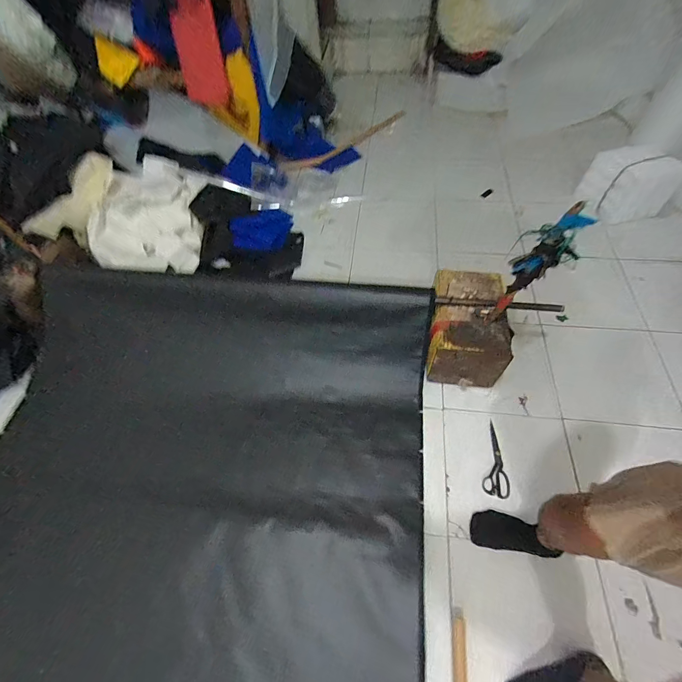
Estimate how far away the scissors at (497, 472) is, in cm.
113.5
